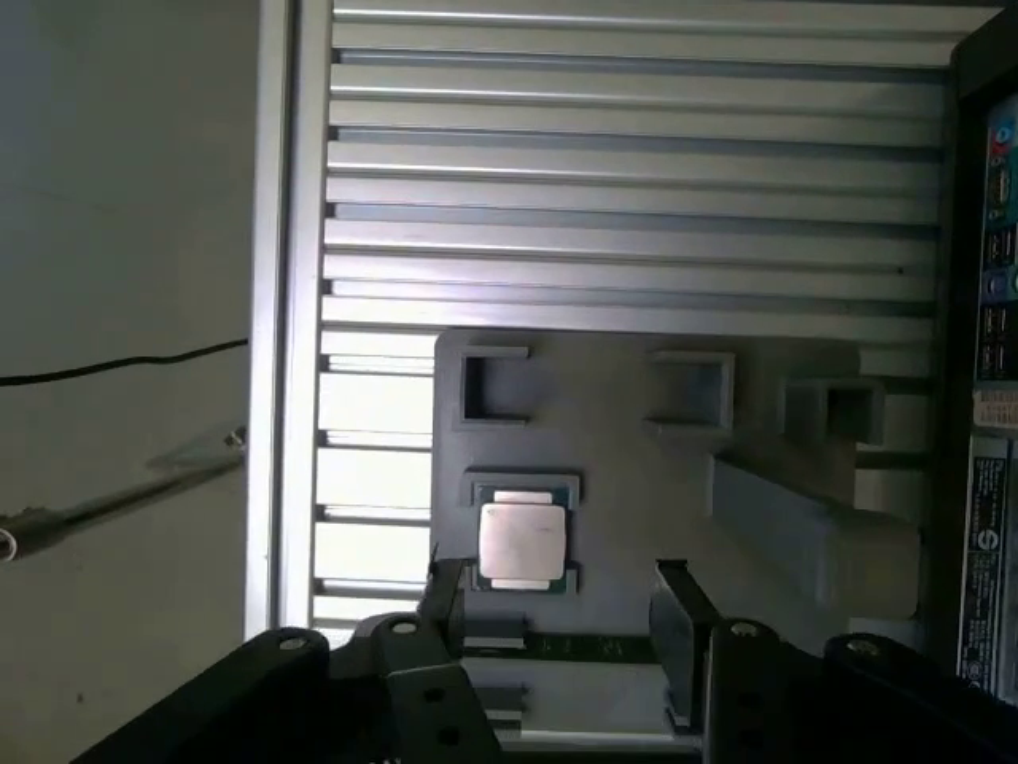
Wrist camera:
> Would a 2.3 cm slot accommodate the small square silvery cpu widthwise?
No.
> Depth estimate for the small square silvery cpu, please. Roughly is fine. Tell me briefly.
It's roughly 31 cm from the lens.
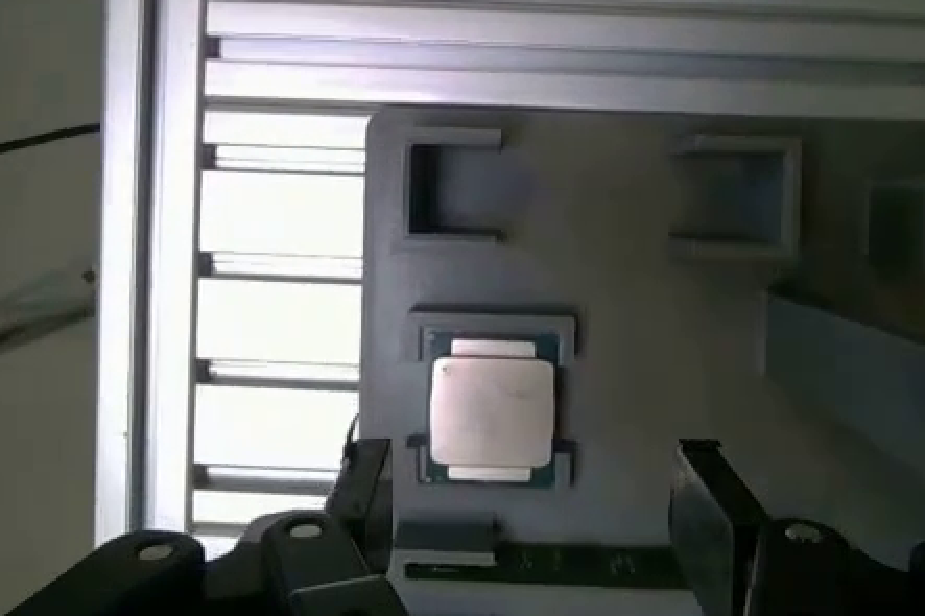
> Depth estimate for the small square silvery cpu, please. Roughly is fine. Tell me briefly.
It's roughly 28 cm from the lens.
